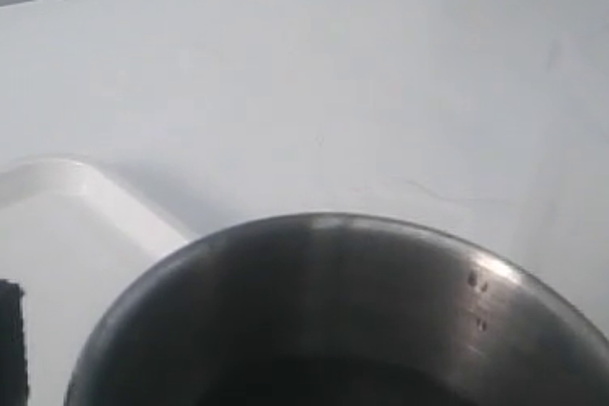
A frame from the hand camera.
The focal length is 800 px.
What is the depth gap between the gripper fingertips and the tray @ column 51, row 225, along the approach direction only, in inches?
8.2
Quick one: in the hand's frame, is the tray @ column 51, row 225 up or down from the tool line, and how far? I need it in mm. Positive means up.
-96
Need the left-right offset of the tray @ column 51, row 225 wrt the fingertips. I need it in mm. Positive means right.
-119
